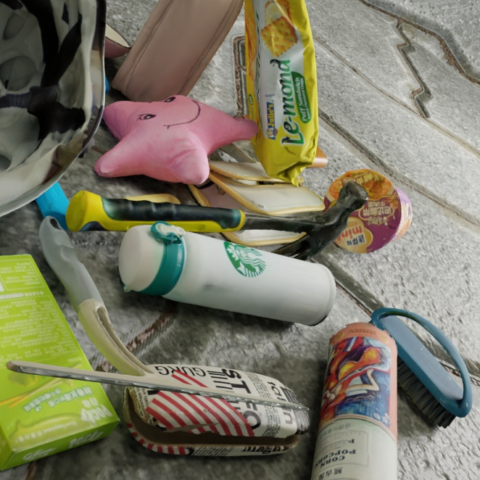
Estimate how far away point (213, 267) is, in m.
0.601
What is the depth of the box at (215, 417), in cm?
51.5
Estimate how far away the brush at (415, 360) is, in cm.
72.5
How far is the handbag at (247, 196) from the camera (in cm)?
82.6
